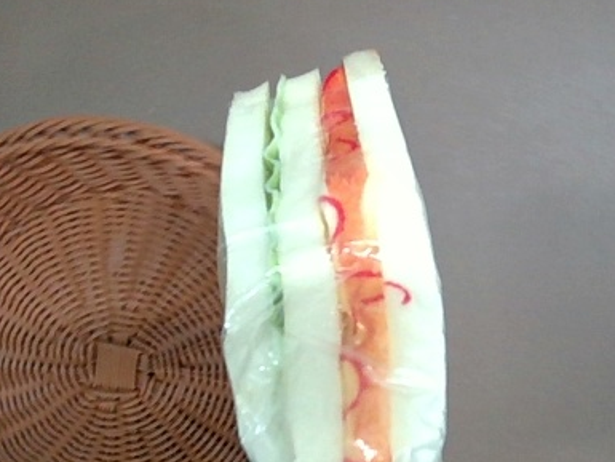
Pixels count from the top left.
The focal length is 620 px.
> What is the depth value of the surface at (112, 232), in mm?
392 millimetres, roughly.
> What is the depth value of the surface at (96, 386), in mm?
397 millimetres, roughly.
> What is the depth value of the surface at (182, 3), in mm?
402 millimetres, roughly.
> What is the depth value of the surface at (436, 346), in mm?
125 millimetres, roughly.
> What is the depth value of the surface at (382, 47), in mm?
385 millimetres, roughly.
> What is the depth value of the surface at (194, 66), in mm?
401 millimetres, roughly.
